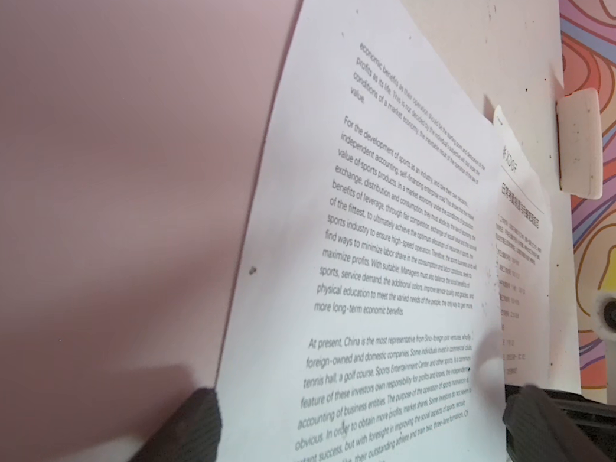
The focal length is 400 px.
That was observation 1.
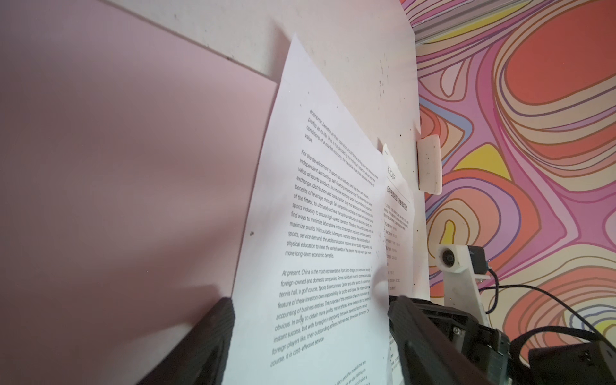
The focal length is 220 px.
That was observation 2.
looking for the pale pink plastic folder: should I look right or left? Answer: left
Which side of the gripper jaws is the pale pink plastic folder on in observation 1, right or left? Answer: left
